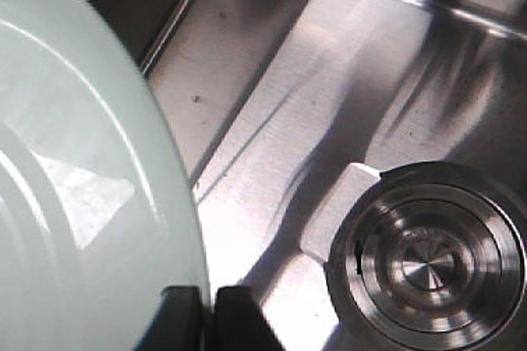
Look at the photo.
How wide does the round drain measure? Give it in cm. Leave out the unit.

11.2

